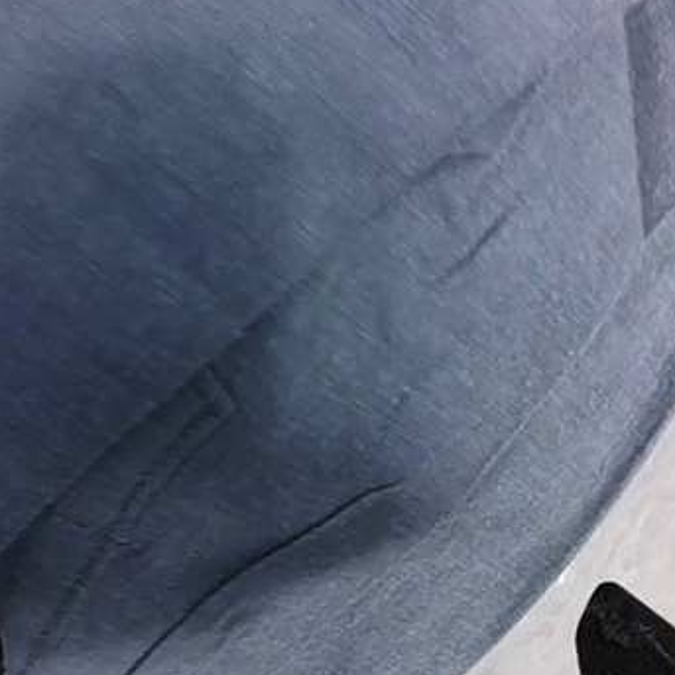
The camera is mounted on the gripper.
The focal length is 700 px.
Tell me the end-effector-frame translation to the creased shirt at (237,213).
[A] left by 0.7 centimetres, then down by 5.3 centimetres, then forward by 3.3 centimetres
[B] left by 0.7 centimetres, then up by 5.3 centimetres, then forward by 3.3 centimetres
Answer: [B] left by 0.7 centimetres, then up by 5.3 centimetres, then forward by 3.3 centimetres
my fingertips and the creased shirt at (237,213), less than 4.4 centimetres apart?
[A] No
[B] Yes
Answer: [A] No
